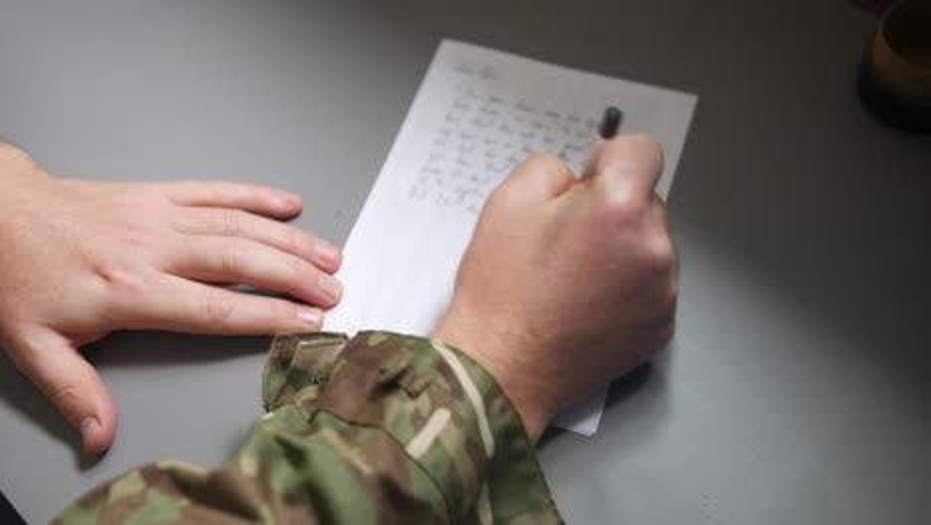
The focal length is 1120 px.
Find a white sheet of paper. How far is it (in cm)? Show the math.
Position in the image: (466, 168)
Edge pixels: (327, 327), (601, 76)
Span in the image = sqrt((601 - 327)^2 + (327 - 76)^2) = 372 px
Real span ≈ 17.8 cm
Distance from the camera = focal length * real span / span in the image = 1120 * 17.8 / 372 = 53.6 cm
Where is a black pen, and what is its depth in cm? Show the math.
Position in the image: (605, 130)
Edge pixels: (581, 177), (617, 110)
Span in the image = sqrt((617 - 581)^2 + (177 - 110)^2) = 76 px
Real span ≈ 3.2 cm
Distance from the camera = focal length * real span / span in the image = 1120 * 3.2 / 76 = 47.2 cm
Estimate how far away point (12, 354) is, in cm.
49.0
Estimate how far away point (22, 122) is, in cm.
56.8
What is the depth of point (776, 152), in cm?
52.2
